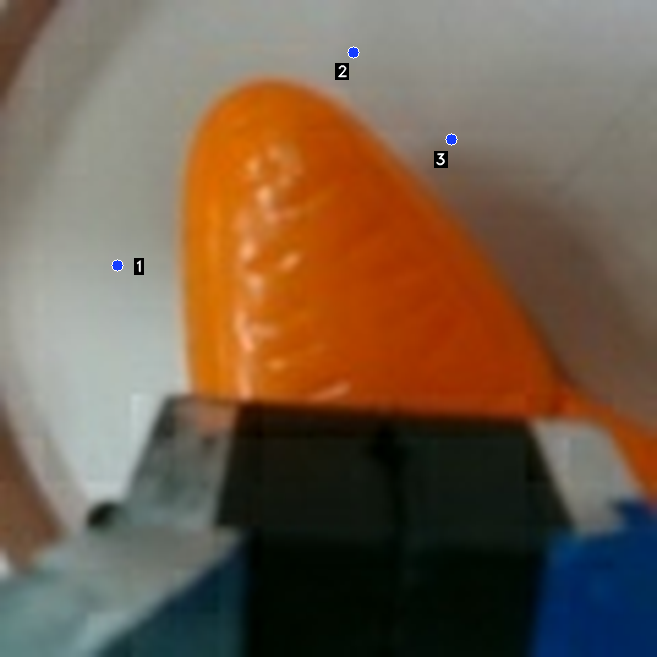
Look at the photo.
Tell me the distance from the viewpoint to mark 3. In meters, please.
Roughly 0.090 m
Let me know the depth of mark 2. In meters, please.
Roughly 0.089 m
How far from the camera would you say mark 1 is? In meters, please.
Roughly 0.102 m
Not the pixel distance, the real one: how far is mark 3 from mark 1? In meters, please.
Roughly 0.043 m
